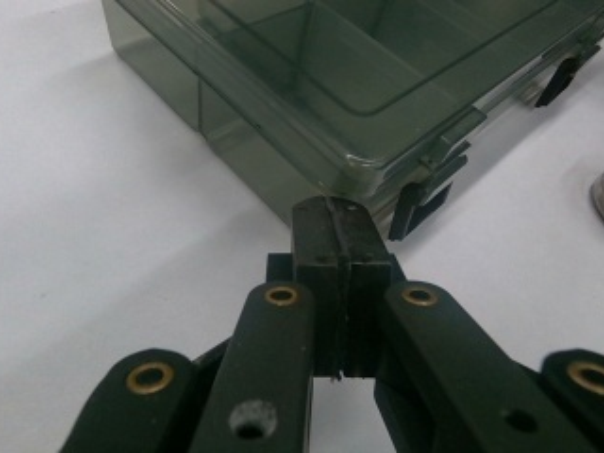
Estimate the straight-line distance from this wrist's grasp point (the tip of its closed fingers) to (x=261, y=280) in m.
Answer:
0.02

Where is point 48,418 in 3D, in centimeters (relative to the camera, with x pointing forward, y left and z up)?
(9.4, 6.1, -4.6)

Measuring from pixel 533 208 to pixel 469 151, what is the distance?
3.3 cm

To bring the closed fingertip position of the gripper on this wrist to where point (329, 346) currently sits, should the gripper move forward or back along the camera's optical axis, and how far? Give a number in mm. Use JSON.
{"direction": "back", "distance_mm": 34}

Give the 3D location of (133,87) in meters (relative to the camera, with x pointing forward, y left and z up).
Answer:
(0.157, 0.067, 0.055)

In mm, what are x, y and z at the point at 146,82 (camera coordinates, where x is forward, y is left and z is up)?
(158, 62, 57)

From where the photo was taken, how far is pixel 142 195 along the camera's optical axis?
0.432 feet

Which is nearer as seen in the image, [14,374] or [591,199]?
[14,374]

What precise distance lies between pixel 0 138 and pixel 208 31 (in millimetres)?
82

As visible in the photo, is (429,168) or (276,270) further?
(429,168)

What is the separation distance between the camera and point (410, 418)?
2.64 inches

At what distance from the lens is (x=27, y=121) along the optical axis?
138 millimetres

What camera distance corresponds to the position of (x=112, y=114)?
0.15 meters

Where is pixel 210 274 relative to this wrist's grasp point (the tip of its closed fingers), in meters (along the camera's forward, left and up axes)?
(0.009, 0.032, -0.008)

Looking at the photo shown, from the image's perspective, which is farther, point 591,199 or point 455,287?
point 591,199

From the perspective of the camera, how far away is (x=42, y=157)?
132 mm

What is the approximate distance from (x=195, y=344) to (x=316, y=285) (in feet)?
0.17

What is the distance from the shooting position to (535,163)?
179mm

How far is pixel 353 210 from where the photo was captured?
98 millimetres

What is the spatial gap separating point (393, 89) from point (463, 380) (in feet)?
0.28

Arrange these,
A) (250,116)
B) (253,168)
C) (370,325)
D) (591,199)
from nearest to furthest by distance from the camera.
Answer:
(370,325) → (250,116) → (253,168) → (591,199)

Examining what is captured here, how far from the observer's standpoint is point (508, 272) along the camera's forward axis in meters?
0.14

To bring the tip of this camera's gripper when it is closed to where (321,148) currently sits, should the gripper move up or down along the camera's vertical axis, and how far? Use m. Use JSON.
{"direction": "up", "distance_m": 0.026}

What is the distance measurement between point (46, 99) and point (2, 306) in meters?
0.08

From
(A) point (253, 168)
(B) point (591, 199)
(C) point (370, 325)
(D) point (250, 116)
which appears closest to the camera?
(C) point (370, 325)

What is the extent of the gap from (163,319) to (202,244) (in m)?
0.03

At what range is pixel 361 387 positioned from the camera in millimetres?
113
